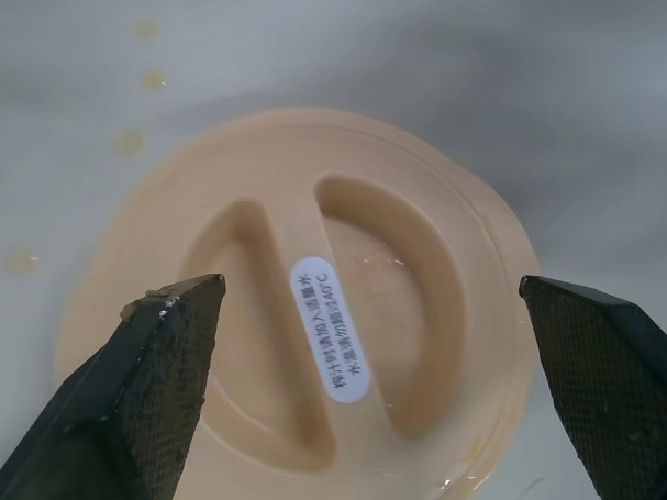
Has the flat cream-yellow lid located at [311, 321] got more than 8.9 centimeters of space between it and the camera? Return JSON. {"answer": true}
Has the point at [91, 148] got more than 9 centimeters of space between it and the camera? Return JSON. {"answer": true}
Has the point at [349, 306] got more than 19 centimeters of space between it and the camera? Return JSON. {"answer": false}
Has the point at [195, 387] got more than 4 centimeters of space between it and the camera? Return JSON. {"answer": true}
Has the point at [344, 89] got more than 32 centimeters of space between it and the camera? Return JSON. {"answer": false}
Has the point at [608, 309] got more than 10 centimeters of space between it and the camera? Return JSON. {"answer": false}
